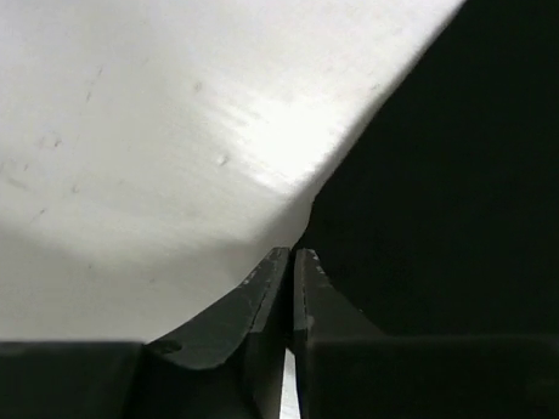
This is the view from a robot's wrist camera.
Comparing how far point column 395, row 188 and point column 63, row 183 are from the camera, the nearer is point column 63, row 183.
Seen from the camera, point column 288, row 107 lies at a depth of 165 millimetres.
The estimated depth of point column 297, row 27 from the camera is 163 millimetres.
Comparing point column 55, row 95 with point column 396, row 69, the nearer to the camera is point column 55, row 95.
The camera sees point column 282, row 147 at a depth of 165 millimetres.
